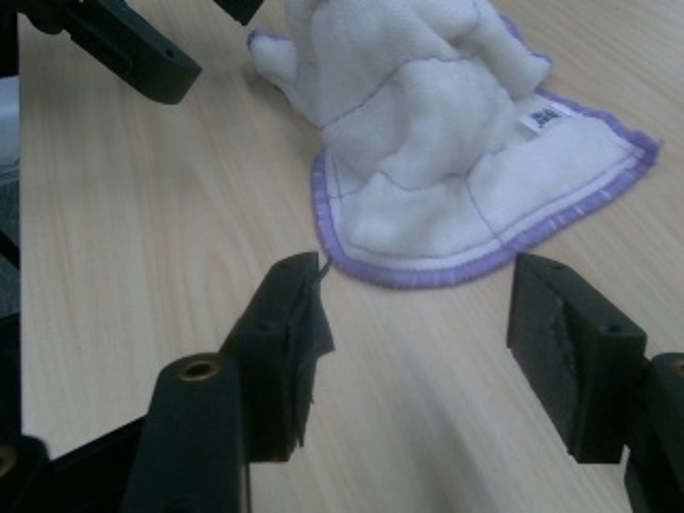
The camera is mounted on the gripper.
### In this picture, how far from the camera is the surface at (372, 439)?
5.3 in

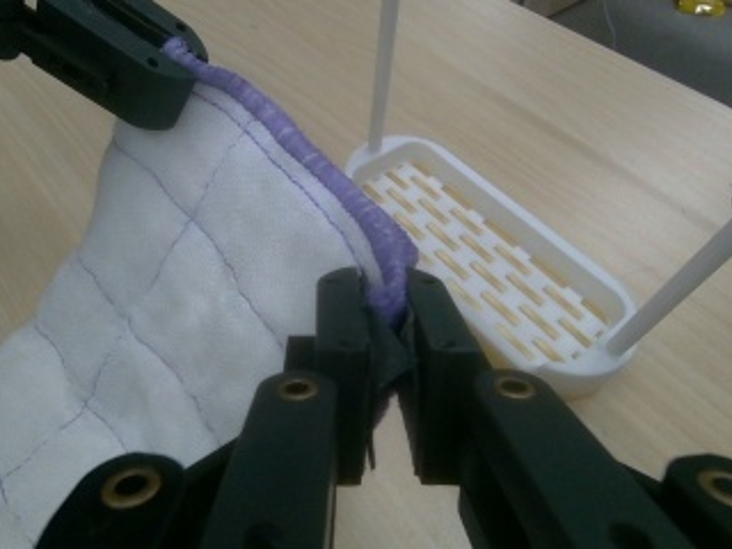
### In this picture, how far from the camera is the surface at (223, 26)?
15.4 in

